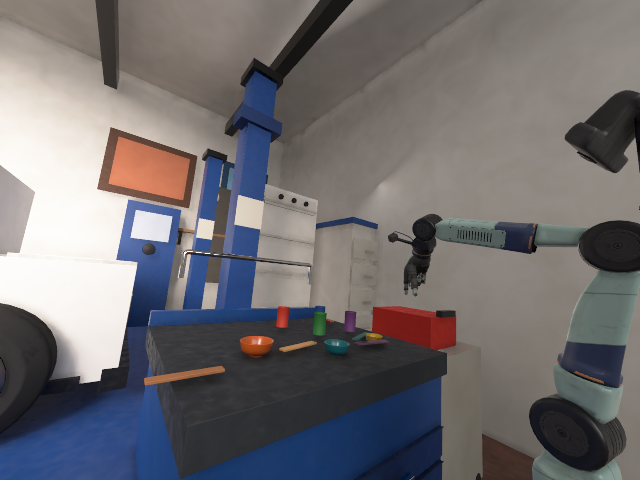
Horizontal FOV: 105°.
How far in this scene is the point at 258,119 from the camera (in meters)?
2.13

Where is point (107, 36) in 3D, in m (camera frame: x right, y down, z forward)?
(-2.668, -2.555, 3.088)

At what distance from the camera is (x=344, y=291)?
10.124ft

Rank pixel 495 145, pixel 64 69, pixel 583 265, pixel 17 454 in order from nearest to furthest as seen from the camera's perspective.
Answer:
pixel 17 454, pixel 583 265, pixel 495 145, pixel 64 69

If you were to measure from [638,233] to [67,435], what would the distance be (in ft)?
6.91

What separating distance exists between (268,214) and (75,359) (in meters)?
2.17

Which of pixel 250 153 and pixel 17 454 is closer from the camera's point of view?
pixel 17 454

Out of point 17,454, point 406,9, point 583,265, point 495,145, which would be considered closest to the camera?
point 17,454

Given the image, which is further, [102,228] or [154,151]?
[154,151]

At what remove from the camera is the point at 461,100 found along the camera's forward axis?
2.75 m

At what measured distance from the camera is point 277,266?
10.387ft

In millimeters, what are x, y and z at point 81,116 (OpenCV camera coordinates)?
(-3712, -1922, 3829)

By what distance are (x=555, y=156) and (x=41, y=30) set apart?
659.0 centimetres

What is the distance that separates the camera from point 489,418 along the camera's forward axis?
2127mm

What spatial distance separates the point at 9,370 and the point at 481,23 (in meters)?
4.55

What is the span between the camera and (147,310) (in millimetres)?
3951

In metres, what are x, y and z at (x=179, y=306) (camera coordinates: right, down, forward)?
(-2.567, 1.215, 4.494)

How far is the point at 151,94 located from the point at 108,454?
209.95 inches

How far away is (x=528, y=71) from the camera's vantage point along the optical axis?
2.29 meters

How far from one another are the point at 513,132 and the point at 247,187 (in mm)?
2506

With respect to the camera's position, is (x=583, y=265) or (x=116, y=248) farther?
(x=116, y=248)

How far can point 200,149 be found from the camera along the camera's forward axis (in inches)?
192.54

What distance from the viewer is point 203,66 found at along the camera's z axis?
155.73 inches
